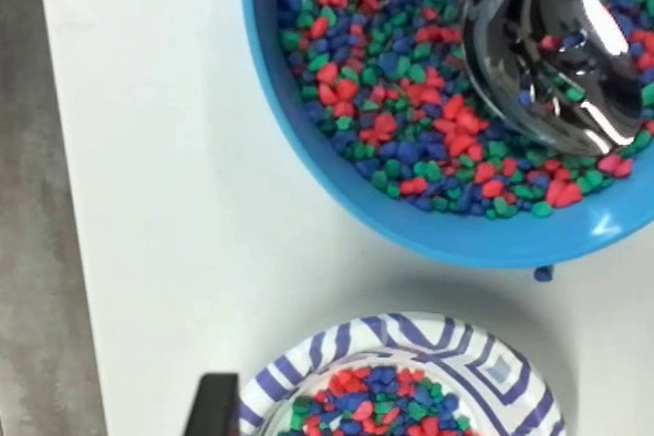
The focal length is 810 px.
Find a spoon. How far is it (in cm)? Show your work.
Position in the image: (553, 56)
Endpoints: (465, 57), (614, 18)
Span in the image = √((614 − 465)² + (57 − 18)²) = 154 px
Actual span ≈ 5.0 cm
Distance from the camera = focal length × actual span / span in the image = 810 × 5.0 / 154 = 26.3 cm
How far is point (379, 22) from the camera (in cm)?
28.3
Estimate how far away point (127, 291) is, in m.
0.311
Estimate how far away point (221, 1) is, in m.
0.289
